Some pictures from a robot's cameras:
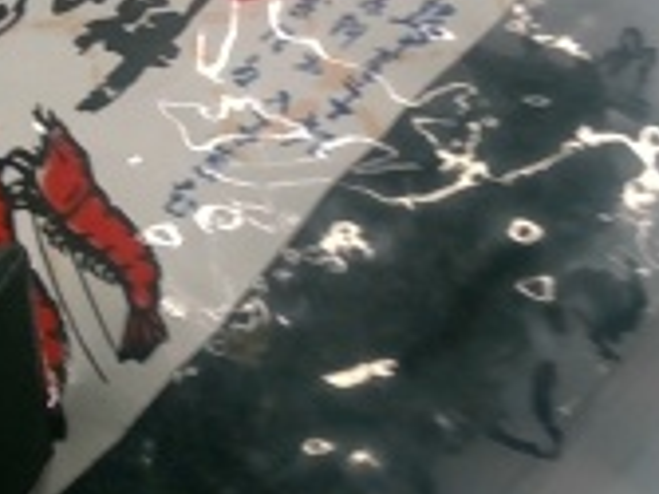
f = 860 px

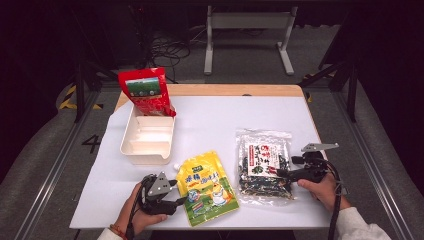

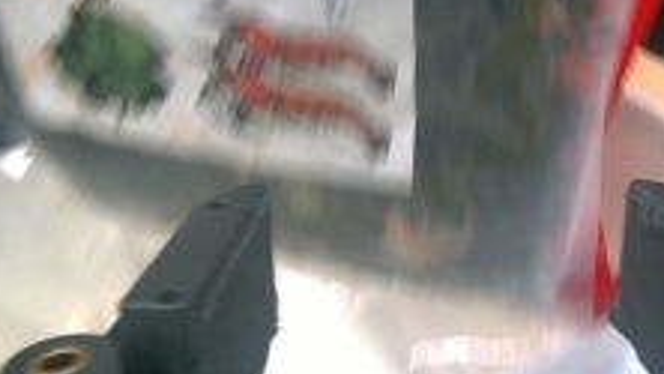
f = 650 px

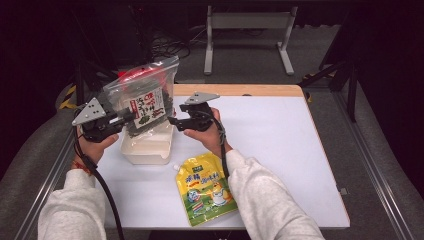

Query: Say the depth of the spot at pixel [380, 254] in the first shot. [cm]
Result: 10.1 cm
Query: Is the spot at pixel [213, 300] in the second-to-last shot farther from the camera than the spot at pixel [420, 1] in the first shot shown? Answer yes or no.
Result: no
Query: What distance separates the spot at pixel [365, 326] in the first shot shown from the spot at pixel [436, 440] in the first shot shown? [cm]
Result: 1.4 cm
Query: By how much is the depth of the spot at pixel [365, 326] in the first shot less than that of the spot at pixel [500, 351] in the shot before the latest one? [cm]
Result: 15.3 cm
